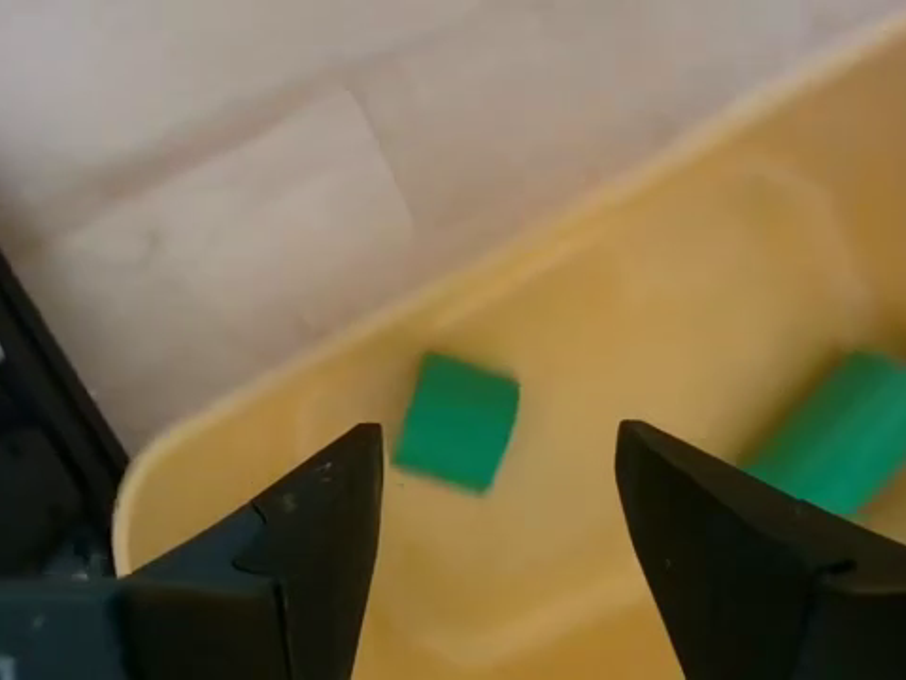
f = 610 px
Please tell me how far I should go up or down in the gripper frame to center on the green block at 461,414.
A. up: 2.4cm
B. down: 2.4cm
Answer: B. down: 2.4cm
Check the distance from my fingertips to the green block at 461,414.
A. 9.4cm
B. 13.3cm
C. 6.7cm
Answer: C. 6.7cm
